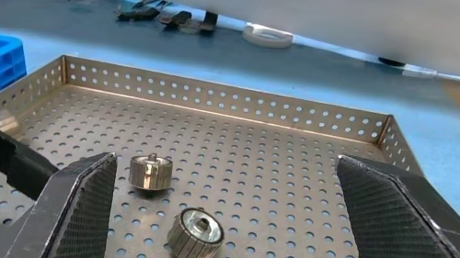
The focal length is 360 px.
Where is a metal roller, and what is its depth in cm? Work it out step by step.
Location: (195, 235)
Endpoints: (172, 224), (216, 251)
Size in the image = √((216 − 172)² + (251 − 224)²) = 52 px
True size ≈ 3.4 cm
Distance from the camera = focal length × true size ÷ size in the image = 360 × 3.4 ÷ 52 = 23.5 cm
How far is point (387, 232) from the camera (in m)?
0.08
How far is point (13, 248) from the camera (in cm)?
6.1
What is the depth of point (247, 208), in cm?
30.3
